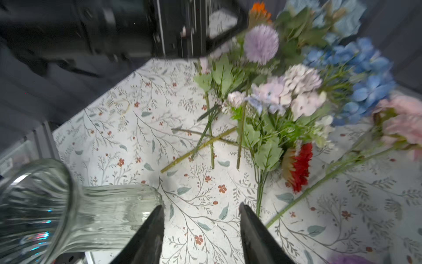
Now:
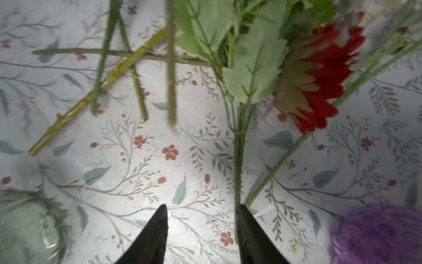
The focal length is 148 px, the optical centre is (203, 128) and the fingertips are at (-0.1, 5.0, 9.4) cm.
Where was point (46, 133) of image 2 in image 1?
[169, 164]
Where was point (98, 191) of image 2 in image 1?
[182, 199]
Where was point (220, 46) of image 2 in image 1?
[254, 145]
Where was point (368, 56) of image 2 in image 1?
[338, 160]
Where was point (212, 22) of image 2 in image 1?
[252, 138]
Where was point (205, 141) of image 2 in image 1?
[241, 187]
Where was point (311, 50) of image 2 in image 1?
[293, 153]
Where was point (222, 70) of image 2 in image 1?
[254, 154]
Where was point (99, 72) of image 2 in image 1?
[198, 143]
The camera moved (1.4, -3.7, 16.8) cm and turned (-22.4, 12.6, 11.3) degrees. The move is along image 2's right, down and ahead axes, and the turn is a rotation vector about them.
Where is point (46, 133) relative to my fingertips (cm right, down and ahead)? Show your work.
In image 1: (169, 164)
Lens distortion: small
Corrected for the turn = (169, 164) rotated by (22.4, -12.6, -11.3) degrees = (136, 116)
Parallax in x = 136 − 46 = 90 px
Pixels from centre = 136 − 203 = -67 px
Depth = (focal length × move right − pixels from centre × move ahead) / parallax = (148 × 1.4 − (-67) × 16.8) / 90 = (207.2 − (-1125.6)) / 90 = 1332.8 / 90 = 14.8 cm
Right of the camera = (x − centre x) × depth / focal length = (46 − 203) × 14.8 / 148 = -15.7 cm
Down from the camera = (y − centre y) × depth / focal length = (133 − 128) × 14.8 / 148 = 0.5 cm
From the fingertips = (right, down, depth) − fingertips = (-15.7, 0.5, 14.8) − (-0.1, 5.0, 9.4) = (-15.6, -4.5, 5.4) cm
Between the fingers? no
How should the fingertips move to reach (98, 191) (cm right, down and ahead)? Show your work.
In image 1: (182, 199)
Lens distortion: small
Corrected for the turn = (182, 199) rotated by (22.4, -12.6, -11.3) degrees = (159, 144)
Parallax in x = 159 − 98 = 61 px
Pixels from centre = 159 − 203 = -44 px
Depth = (focal length × move right − pixels from centre × move ahead) / parallax = (148 × 1.4 − (-44) × 16.8) / 61 = (207.2 − (-739.2)) / 61 = 946.4 / 61 = 15.5 cm
Right of the camera ≈ -11.0 cm
Down from the camera ≈ 6.2 cm
From the fingertips = (right, down, depth) − fingertips = (-11.0, 6.2, 15.5) − (-0.1, 5.0, 9.4) = (-10.9, 1.2, 6.1) cm
Between the fingers? no
